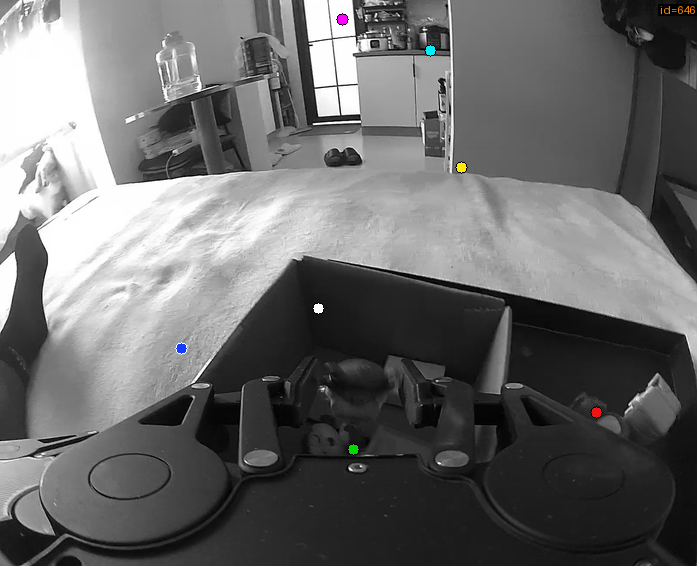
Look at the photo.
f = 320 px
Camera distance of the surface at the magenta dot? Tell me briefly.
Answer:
Roughly 2218 mm from the viewpoint.
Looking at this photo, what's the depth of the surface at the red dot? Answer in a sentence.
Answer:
The surface at the red dot sits about 177 mm away.
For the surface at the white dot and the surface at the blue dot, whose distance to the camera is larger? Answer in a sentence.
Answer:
The surface at the blue dot is more distant.
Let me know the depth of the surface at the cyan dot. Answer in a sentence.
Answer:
It's about 1912 mm away.
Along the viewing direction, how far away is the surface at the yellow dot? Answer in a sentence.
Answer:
It's about 1408 mm away.
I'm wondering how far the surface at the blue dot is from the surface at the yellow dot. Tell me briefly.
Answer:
approx 1446 mm
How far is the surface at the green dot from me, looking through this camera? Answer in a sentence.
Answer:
That's 186 mm.
